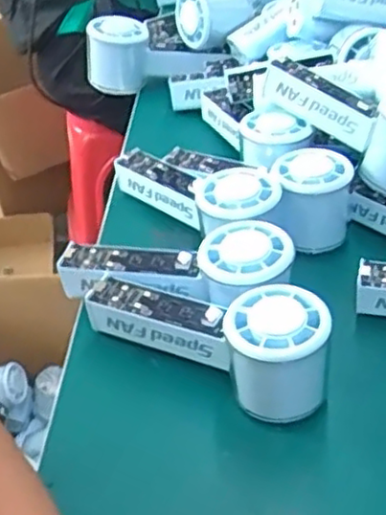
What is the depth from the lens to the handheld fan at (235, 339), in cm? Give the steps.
Edge pixels: (88, 316), (333, 327)
True size parallel to the image plane ≈ 14.4 cm
Size in the image = √((333 - 88)² + (327 - 316)²) = 245 px
Focal length ≈ 680 px
Depth = focal length × true size / size in the image = 680 × 14.4 / 245 = 40.0 cm
